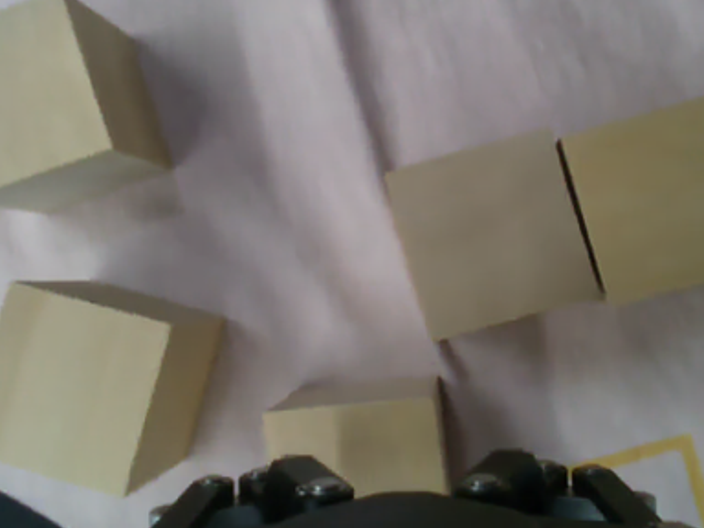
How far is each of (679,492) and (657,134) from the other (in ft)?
0.470

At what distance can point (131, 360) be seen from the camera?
11.39 inches

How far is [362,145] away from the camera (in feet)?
1.102

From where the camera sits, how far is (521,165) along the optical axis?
0.272 meters

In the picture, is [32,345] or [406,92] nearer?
[32,345]

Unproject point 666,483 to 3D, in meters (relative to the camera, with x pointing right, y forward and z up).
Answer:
(0.122, 0.318, -0.085)

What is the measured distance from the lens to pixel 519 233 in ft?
0.893

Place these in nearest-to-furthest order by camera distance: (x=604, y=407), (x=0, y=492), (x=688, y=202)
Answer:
(x=688, y=202), (x=604, y=407), (x=0, y=492)

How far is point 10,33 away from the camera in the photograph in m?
0.298

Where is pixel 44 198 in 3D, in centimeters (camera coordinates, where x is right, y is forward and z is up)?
(-11.9, 33.3, 2.6)

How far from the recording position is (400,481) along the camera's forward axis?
276mm

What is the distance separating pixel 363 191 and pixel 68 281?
11.9cm

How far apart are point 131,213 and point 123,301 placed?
0.050 meters

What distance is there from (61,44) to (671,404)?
10.30 inches

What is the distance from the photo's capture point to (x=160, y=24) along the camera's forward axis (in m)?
0.349

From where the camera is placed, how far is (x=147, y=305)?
0.319 metres

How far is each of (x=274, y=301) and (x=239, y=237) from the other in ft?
0.098

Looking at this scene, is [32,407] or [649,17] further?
[649,17]

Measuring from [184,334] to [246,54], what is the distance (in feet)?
0.393

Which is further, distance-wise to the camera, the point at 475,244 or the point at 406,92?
the point at 406,92

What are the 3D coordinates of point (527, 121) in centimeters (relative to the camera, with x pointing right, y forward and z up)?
(7.1, 32.8, 5.7)

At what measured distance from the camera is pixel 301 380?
0.339 metres

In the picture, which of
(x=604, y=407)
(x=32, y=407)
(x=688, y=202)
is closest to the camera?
(x=688, y=202)
